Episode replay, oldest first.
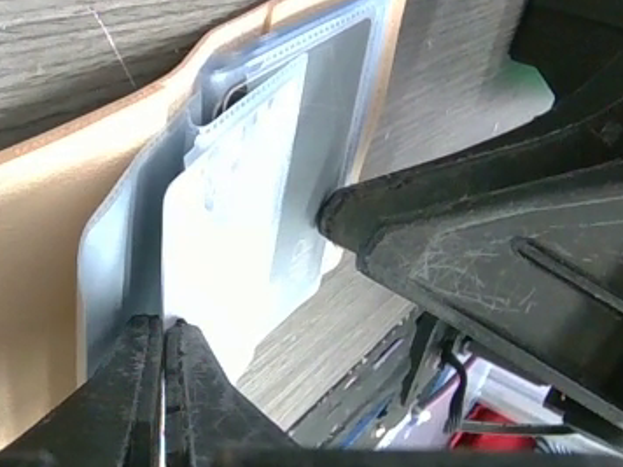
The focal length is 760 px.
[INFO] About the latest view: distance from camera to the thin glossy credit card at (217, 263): 164 mm.
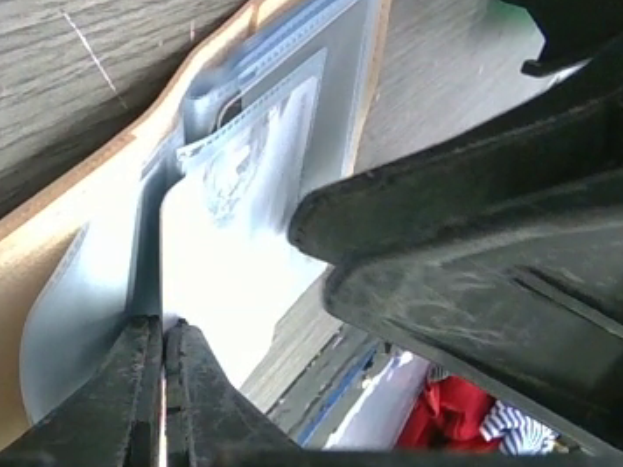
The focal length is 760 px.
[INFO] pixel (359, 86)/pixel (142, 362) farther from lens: Pixel (359, 86).
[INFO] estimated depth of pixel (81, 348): 122 mm.
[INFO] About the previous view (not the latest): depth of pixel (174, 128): 138 mm.
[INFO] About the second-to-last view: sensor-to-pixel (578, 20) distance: 344 mm.
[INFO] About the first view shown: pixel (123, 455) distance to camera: 76 mm.
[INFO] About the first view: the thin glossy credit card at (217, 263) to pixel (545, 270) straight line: 78 mm.
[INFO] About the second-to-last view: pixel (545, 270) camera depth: 189 mm.
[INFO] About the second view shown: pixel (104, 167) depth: 113 mm.
